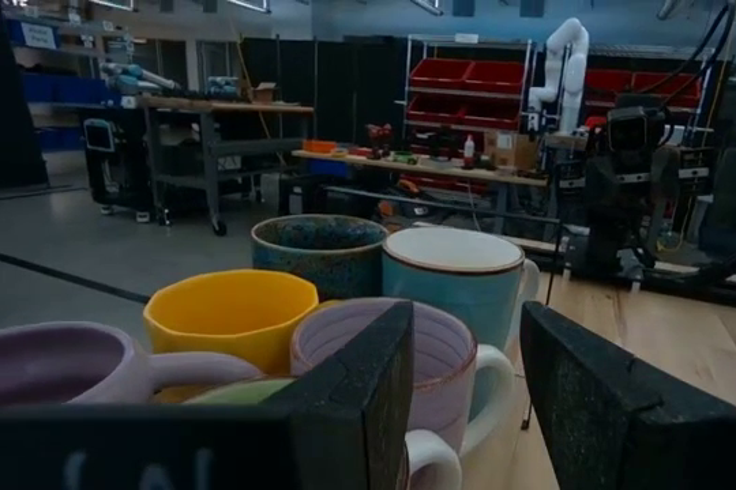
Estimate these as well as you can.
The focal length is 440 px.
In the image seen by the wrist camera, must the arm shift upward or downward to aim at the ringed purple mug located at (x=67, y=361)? down
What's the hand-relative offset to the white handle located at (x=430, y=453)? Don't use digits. left one centimetre / down seven centimetres / forward three centimetres
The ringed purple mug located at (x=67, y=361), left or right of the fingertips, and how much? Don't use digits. left seventeen centimetres
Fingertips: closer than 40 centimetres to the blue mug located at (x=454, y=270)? yes
